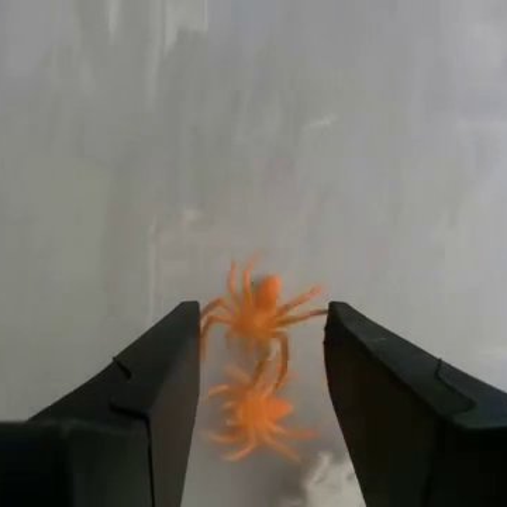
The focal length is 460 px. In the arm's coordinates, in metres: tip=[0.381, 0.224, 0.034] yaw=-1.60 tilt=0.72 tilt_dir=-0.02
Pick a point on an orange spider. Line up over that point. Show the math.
Orange spider: at (259, 299)
Going straight down, the gripper lands at: (261, 354)
Gap right in the picture ≈ 0.000 m
Gap up in the picture ≈ 0.018 m
Picture right, in the arm's axes = (cos(yaw), sin(yaw)) = (cos(-1.60), sin(-1.60)) = (-0.029, -1.000)
Picture up, in the arm's axes = (-sin(yaw), cos(yaw)) = (1.000, -0.029)
Move = gap right × picture right + gap up × picture up = 0.000 × (-0.029, -1.000) + 0.018 × (1.000, -0.029) = (0.018, -0.001) m
Target = tip + move = (0.381, 0.224) + (0.018, -0.001) = (0.399, 0.223) m
Distance to move = √(0.018² + (-0.001)²) = 0.018 m
Lined up already (within 0.02 m)? 0.018 < 0.02, so yes
